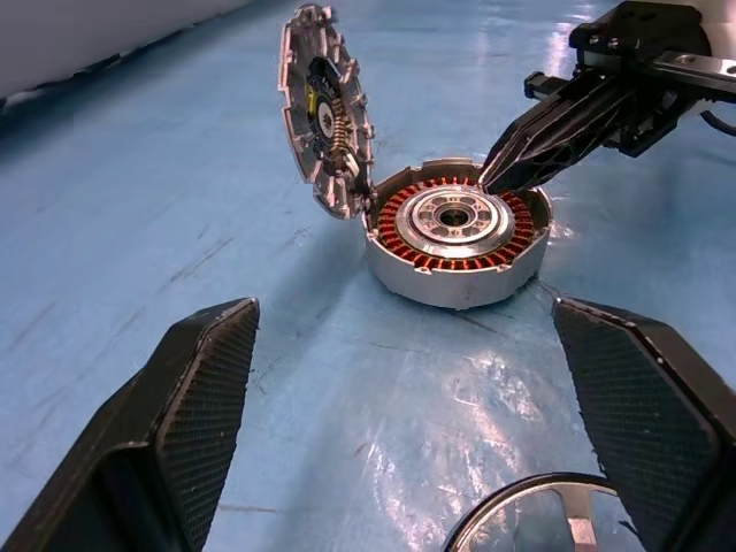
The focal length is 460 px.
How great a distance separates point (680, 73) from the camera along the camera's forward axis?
17.5 cm

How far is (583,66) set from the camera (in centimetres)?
20.8

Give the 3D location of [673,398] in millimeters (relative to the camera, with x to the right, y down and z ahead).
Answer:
(44, 17, 65)

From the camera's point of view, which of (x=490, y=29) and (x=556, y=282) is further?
(x=490, y=29)

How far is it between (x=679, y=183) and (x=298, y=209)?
0.783 ft

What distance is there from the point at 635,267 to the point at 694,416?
195 millimetres

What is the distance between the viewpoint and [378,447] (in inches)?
6.87

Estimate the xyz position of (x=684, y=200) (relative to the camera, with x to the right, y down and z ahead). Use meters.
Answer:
(0.187, -0.046, 0.265)

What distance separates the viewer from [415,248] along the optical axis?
0.219m

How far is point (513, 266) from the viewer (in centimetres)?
19.9

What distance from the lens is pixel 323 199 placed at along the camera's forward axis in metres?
0.193

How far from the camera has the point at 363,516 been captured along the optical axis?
0.514 ft

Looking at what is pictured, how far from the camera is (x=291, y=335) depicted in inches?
8.65

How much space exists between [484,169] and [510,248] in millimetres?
39

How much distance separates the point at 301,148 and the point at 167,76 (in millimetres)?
425

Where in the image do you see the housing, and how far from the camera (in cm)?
(454, 247), 21.5 cm

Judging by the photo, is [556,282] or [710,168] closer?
[556,282]
